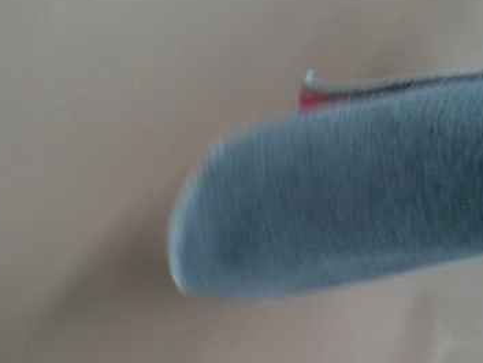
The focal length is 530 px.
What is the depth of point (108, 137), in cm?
39.4
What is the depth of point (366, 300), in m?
0.61
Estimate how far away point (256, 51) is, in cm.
53.0
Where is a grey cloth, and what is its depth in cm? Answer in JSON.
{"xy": [375, 186], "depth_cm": 22.4}
